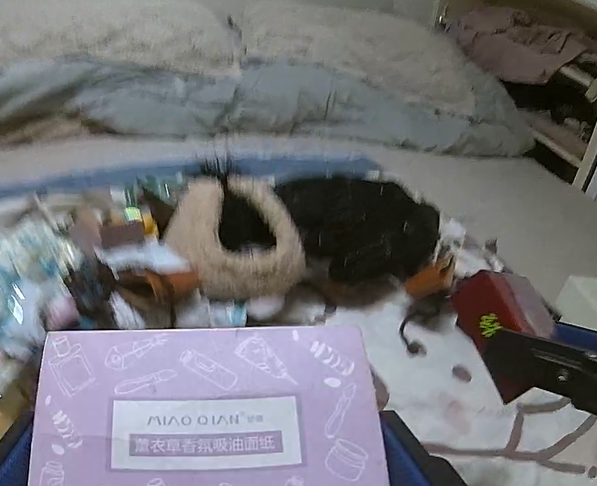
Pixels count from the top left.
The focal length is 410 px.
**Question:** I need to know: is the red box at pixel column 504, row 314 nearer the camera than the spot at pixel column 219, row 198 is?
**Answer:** yes

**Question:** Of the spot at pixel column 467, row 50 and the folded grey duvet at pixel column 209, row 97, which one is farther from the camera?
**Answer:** spot at pixel column 467, row 50

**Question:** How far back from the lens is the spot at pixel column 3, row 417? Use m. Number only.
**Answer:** 0.215

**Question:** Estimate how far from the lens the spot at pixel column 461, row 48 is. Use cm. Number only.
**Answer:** 134.5

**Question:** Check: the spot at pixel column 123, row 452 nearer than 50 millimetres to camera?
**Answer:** no

